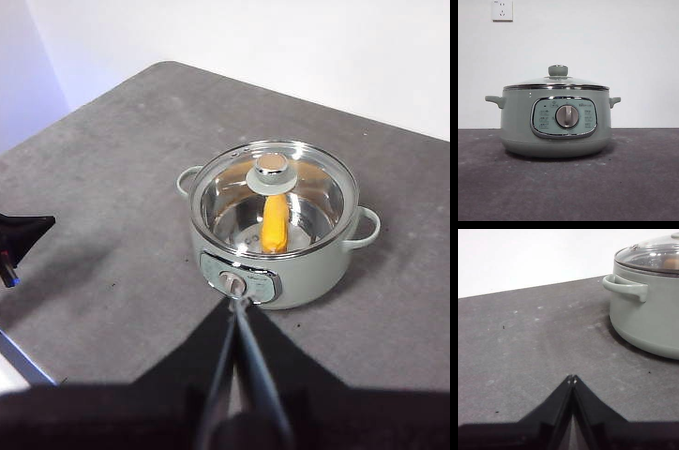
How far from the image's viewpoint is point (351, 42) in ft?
2.752

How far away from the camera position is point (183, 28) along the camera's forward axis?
1076 millimetres

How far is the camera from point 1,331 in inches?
25.29

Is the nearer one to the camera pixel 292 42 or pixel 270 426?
pixel 270 426

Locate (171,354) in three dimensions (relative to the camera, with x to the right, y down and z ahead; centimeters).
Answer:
(-1.1, 2.8, 9.1)

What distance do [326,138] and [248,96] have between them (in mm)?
244

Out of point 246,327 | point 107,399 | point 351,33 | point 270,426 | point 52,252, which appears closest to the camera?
point 107,399

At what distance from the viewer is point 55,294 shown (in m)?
0.677

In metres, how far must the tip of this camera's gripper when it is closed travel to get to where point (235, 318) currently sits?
0.023

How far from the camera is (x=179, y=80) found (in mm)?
1095

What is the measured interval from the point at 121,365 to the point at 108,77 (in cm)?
109.8

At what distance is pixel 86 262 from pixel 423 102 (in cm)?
70.3

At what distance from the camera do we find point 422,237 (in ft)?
2.235

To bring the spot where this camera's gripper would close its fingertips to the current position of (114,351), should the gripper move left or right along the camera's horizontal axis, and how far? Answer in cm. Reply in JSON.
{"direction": "left", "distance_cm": 15.9}

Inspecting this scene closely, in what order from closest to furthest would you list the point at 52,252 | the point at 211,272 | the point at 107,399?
the point at 107,399 → the point at 211,272 → the point at 52,252

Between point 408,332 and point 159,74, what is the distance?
88.1 cm

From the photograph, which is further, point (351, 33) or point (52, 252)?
point (351, 33)

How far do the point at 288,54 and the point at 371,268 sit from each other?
0.543 metres

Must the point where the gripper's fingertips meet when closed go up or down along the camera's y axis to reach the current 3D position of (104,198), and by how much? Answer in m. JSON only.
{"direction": "up", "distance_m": 0.077}

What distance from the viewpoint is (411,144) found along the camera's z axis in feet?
2.751

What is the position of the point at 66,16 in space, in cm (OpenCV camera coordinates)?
(-48.8, -64.2, 132.4)

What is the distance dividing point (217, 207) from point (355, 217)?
21.2 cm

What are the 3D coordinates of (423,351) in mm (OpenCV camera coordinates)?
(263, 168, 556)

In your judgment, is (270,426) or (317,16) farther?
(317,16)

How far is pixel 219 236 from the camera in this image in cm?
66.5

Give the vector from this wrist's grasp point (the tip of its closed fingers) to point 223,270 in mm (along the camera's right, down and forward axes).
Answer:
(-7, 34, 415)

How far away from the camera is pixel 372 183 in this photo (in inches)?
30.52
